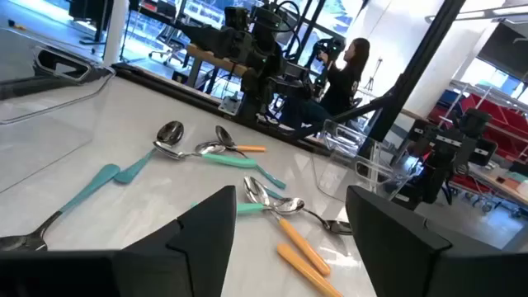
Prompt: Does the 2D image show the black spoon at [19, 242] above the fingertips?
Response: No.

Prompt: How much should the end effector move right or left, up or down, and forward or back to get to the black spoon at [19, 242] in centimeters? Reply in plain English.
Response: 20cm to the left, 8cm down and 7cm forward to reach the black spoon at [19, 242].

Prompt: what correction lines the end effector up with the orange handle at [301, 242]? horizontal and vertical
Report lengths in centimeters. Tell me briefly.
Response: The move is 4cm to the right and 19cm down.

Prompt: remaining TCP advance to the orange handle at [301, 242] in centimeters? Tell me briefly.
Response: I'd say 20cm.

